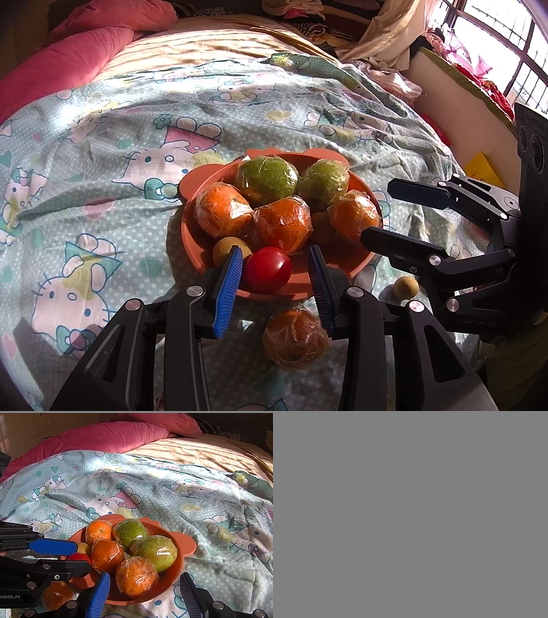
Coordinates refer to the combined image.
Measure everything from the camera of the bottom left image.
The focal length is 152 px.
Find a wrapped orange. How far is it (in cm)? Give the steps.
Location: (136, 577)
Endpoints: (121, 593), (150, 561)
Size in pixels = √((150 − 121)² + (593 − 561)²) = 43 px
Physical size ≈ 3.8 cm
Distance = focal length × physical size ÷ size in pixels = 152 × 3.8 ÷ 43 = 13.4 cm
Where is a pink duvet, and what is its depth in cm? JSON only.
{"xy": [102, 436], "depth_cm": 48.6}
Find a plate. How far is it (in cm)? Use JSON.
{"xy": [182, 547], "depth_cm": 17.3}
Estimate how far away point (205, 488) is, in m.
0.31
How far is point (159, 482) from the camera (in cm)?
33.1
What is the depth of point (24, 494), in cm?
30.5
